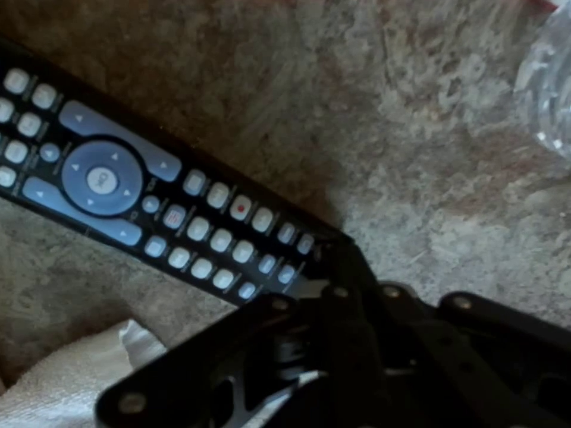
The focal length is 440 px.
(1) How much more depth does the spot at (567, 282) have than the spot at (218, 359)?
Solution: ~13.4cm
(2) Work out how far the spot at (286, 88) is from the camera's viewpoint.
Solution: ~16.5cm
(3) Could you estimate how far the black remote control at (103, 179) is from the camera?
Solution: ~14.3cm
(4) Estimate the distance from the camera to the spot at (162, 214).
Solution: ~15.3cm
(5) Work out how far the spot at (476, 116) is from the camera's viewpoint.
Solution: ~18.3cm
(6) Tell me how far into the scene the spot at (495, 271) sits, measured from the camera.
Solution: ~22.1cm
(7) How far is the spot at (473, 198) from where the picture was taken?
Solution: ~20.0cm
